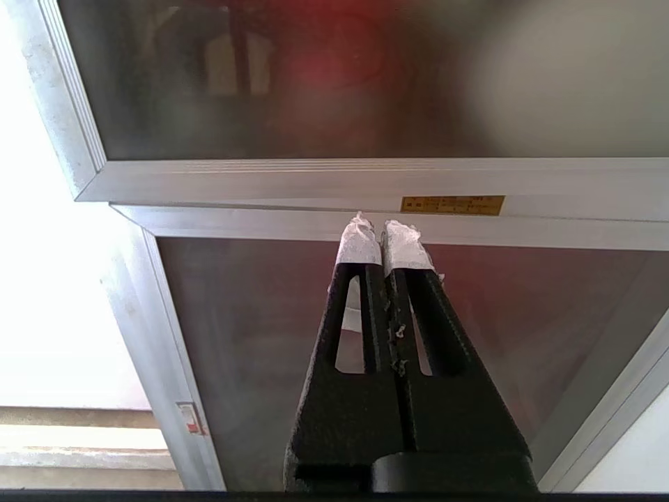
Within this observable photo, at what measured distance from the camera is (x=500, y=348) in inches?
20.11

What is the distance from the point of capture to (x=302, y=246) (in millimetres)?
415

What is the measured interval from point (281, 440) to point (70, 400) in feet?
1.972

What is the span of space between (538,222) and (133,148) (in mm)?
348

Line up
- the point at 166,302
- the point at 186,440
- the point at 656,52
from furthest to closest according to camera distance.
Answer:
the point at 186,440 > the point at 166,302 > the point at 656,52

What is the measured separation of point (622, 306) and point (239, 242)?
399 mm

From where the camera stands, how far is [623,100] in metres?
0.340

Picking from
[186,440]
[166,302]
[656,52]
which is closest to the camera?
[656,52]

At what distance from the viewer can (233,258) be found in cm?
42.6

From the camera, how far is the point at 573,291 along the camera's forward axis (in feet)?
1.474

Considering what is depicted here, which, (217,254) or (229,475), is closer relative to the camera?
(217,254)

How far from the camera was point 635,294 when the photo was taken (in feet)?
1.486

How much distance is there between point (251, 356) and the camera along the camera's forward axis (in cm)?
52.1

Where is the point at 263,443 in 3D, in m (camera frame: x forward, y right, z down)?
(0.650, -0.104, 0.279)

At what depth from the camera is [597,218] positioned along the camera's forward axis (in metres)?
0.388

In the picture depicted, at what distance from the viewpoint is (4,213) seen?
658mm

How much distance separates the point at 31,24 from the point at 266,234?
0.224 m

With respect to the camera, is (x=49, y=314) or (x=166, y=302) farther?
(x=49, y=314)

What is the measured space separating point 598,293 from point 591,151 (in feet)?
0.543

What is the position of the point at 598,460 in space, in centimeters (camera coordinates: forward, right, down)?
(68.0, 40.7, 32.4)

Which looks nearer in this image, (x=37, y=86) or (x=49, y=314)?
(x=37, y=86)

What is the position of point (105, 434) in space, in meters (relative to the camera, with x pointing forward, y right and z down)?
(1.012, -0.517, 0.413)

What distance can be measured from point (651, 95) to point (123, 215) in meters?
0.441
